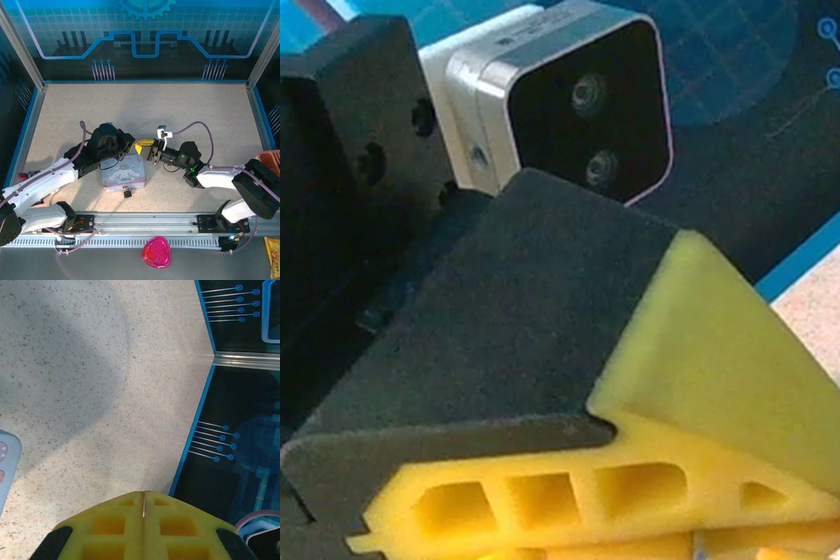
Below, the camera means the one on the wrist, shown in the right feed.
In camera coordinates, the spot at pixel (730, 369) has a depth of 10.0 cm.
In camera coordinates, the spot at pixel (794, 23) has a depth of 68.7 cm.
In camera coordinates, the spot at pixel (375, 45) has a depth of 12.6 cm.
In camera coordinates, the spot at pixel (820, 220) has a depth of 72.4 cm.
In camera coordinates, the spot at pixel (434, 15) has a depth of 64.3 cm.
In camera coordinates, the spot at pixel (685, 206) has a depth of 70.0 cm.
